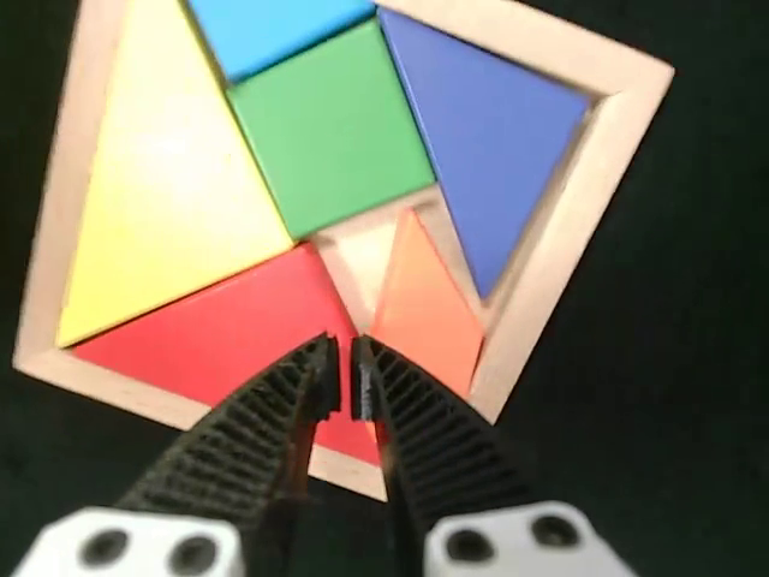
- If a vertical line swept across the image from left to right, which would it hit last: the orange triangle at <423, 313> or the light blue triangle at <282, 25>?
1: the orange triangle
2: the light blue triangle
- 1
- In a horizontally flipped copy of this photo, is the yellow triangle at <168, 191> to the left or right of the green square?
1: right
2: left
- 1
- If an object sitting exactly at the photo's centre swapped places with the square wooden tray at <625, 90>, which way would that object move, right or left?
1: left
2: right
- 2
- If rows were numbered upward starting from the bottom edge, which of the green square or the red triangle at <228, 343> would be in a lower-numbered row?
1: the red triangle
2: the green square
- 1
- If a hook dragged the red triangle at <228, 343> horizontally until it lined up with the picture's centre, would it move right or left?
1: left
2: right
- 2
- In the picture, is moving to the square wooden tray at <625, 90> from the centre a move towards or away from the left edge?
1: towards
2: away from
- 2
